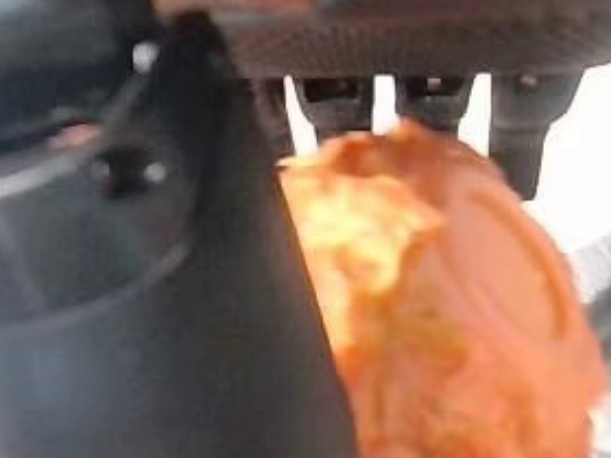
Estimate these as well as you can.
Out of point x=214, y=9 and point x=356, y=347, which is closer in? Reply in plain English.
It's point x=214, y=9.
Out of point x=302, y=288 and point x=369, y=225, which is closer in? Reply in plain English.
It's point x=302, y=288.
Out of point x=435, y=49 and point x=66, y=206, which is closer in? Reply in plain English.
It's point x=66, y=206.
Please report the distance between the lens and point x=367, y=454. Reply in plain English.
0.115 m.
Based on this photo, what's the distance between point x=435, y=49 and point x=367, y=454? Reply in plain English.
The distance is about 0.073 m.
In the actual world, point x=66, y=206 is how far from point x=302, y=288? Reply in plain English.
Roughly 0.025 m in a straight line.
Now find how far point x=356, y=347 is from point x=214, y=9. Reply in plain English.
approx 0.069 m
